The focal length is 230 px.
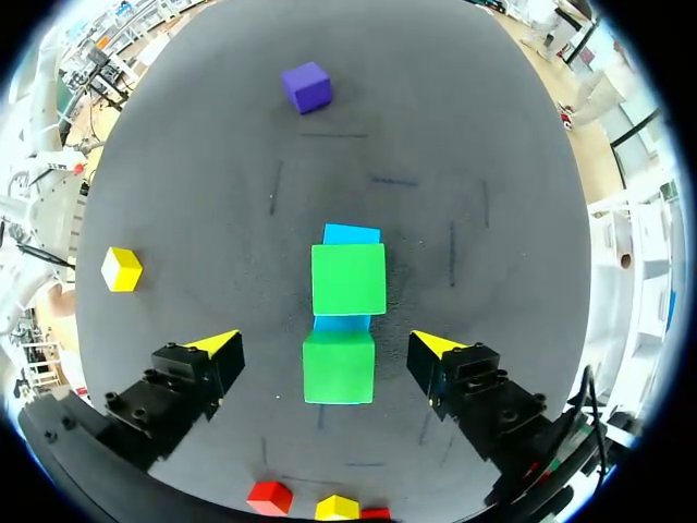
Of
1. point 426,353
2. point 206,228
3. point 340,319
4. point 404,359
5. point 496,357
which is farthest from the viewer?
point 206,228

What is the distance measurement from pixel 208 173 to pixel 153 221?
0.245ft

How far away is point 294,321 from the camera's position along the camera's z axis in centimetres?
14.8

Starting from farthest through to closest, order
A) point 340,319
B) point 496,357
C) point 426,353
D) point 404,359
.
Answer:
point 404,359, point 340,319, point 426,353, point 496,357

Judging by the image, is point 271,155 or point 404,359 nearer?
point 404,359

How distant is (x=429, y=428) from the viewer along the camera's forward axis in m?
0.13

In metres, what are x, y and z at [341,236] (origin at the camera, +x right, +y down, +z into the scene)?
(0.004, -0.009, 0.121)

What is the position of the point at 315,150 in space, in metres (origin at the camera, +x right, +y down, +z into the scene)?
(-0.014, -0.077, 0.161)

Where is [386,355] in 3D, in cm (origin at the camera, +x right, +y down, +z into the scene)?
(3.5, 6.8, 14.1)

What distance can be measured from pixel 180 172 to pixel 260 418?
0.23 m

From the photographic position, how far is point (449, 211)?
148mm

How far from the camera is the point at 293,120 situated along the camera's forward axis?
166 millimetres

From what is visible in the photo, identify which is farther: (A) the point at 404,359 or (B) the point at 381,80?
(B) the point at 381,80

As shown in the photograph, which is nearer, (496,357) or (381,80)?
(496,357)

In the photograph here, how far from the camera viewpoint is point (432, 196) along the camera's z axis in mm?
150

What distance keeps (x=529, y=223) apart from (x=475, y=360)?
0.15m

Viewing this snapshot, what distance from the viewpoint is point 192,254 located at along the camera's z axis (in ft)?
0.52

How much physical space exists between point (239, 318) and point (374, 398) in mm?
112

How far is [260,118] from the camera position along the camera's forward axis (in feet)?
0.55

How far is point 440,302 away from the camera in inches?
5.59

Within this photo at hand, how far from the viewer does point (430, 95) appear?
0.523 ft

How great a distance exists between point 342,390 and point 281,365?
0.07m

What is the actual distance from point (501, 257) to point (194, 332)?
246mm
